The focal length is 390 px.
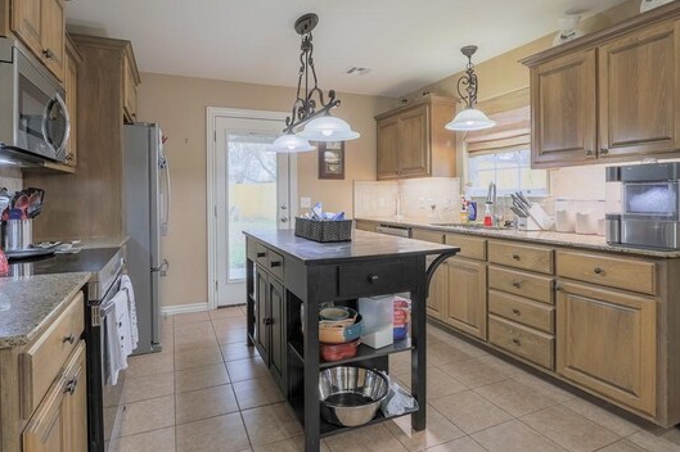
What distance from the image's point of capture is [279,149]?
9.12 ft

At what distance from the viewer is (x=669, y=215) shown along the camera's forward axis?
1.99m

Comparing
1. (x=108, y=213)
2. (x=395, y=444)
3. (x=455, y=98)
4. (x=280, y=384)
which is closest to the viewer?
(x=395, y=444)

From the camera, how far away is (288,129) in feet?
9.37

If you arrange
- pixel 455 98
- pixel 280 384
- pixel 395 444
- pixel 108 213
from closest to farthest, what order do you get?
pixel 395 444, pixel 280 384, pixel 108 213, pixel 455 98

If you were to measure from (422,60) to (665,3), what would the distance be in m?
1.92

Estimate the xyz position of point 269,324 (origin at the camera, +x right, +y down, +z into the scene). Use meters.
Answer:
(-0.45, 0.62, 2.53)

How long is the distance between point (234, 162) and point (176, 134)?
0.65 meters

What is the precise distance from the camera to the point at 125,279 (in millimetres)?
2230

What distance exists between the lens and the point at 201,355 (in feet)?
10.1

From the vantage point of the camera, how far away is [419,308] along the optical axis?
2.02 m

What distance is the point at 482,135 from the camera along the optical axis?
12.4ft

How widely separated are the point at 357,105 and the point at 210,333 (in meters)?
3.11

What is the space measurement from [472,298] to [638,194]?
135cm

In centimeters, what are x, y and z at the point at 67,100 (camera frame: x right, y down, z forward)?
(-171, -79, 243)

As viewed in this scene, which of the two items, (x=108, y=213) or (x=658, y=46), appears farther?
(x=108, y=213)

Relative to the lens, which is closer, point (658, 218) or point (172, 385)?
point (658, 218)

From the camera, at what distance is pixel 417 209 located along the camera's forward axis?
189 inches

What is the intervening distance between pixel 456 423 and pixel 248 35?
301 centimetres

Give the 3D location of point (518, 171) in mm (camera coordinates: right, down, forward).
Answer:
(1604, -496, 3541)

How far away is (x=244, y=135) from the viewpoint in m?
4.32

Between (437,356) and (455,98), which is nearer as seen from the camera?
(437,356)

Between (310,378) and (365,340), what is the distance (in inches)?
14.1
